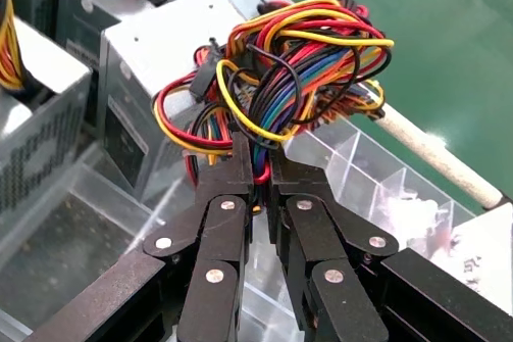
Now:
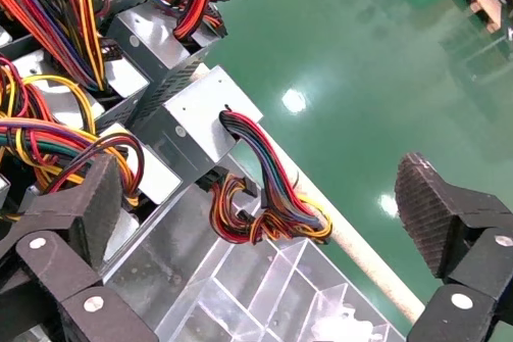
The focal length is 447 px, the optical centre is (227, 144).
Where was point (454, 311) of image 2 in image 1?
on the gripper
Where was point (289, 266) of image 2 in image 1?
[345, 163]
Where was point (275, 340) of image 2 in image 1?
hidden
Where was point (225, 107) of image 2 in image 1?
[262, 2]
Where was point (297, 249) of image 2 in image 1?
[350, 144]
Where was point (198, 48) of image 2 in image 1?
out of view
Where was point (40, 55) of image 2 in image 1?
out of view
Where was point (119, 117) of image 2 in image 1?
hidden
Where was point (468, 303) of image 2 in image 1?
on the gripper
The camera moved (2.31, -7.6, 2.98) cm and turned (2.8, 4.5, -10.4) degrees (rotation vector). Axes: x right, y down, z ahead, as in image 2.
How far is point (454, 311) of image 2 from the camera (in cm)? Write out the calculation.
Same point in image 1: it moves with the camera, so can't triangulate
Estimated depth ≈ 7.7 cm
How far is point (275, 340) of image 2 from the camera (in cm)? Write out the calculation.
Same point in image 1: hidden, so can't triangulate
Estimated depth ≈ 46.1 cm
